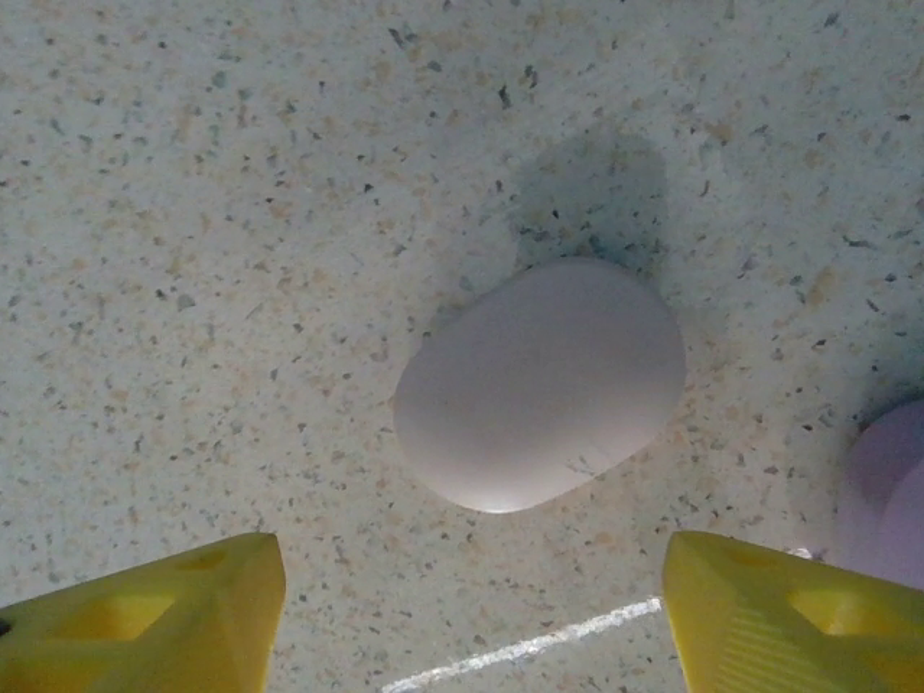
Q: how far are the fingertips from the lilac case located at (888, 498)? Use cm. 7.7 cm away.
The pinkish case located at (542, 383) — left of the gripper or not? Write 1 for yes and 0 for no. 0
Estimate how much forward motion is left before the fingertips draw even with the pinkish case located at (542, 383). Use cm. The pinkish case located at (542, 383) is 2.4 cm ahead.
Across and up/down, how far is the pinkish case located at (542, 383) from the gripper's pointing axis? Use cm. The alignment correction needed for the pinkish case located at (542, 383) in the tool frame is 1.3 cm to the right and 2.0 cm up.
